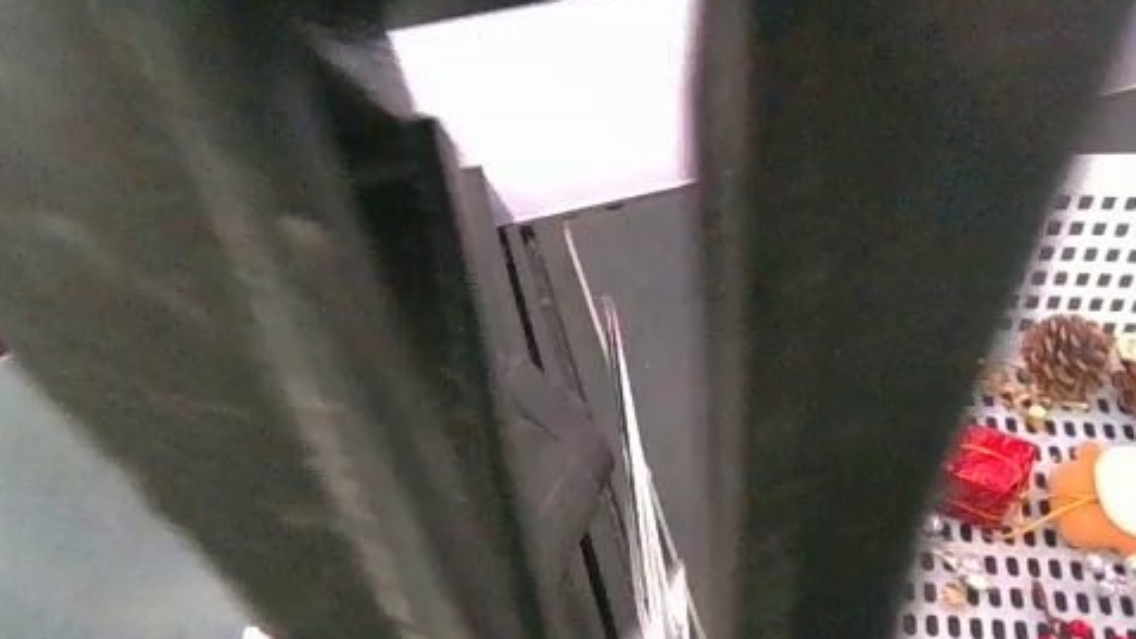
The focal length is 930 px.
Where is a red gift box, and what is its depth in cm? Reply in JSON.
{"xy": [992, 462], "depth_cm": 42.0}
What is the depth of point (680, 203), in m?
0.592
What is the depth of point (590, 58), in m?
0.565
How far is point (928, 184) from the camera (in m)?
0.035
